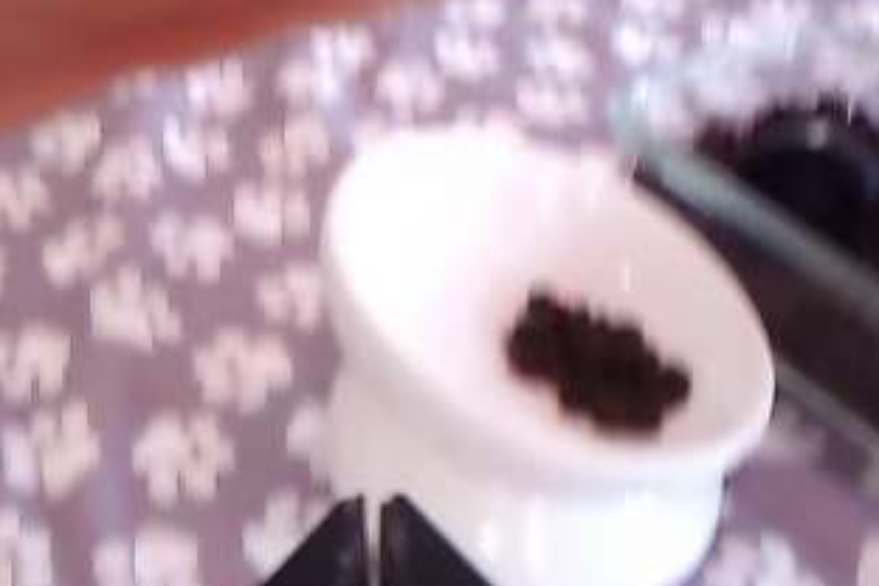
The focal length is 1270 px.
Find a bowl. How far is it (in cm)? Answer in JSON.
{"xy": [536, 373], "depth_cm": 36.8}
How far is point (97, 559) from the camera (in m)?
0.358
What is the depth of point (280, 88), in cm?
54.5
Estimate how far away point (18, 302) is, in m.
0.441
